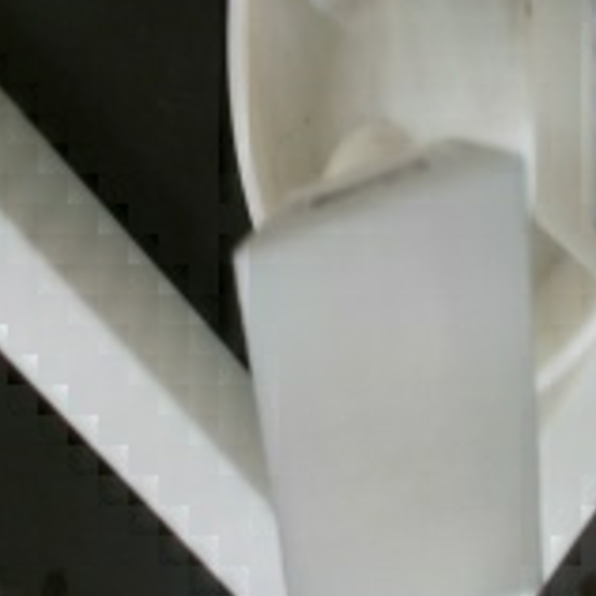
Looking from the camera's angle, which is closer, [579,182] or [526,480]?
[526,480]

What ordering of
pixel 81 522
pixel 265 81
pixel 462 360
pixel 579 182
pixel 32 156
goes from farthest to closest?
1. pixel 81 522
2. pixel 32 156
3. pixel 265 81
4. pixel 579 182
5. pixel 462 360

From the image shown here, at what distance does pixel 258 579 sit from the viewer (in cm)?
16.4

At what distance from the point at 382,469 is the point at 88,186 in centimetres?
12.1

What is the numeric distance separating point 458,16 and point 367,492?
0.09m

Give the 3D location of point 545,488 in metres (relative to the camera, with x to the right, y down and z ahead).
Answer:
(0.063, 0.027, 0.154)

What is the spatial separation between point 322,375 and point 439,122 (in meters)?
0.09

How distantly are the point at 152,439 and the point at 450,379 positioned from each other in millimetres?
99

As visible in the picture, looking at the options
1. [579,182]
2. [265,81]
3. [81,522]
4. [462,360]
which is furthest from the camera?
[81,522]

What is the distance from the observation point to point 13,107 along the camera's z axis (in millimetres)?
166

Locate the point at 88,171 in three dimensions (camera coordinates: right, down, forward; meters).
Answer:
(-0.060, -0.020, 0.170)

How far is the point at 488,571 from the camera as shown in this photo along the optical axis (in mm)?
81

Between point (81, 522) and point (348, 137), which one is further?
point (81, 522)

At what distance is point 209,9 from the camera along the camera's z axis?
0.519 ft

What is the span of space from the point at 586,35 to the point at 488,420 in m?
0.06

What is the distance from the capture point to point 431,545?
81mm

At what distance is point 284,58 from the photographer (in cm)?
14.5

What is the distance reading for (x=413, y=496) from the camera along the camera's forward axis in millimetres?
79

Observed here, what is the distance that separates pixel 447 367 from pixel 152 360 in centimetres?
9.6

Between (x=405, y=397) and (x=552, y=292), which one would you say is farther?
(x=552, y=292)

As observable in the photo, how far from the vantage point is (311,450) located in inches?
3.08

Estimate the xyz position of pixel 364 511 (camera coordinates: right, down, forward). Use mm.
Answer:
(9, 16, 80)

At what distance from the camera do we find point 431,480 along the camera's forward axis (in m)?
0.08
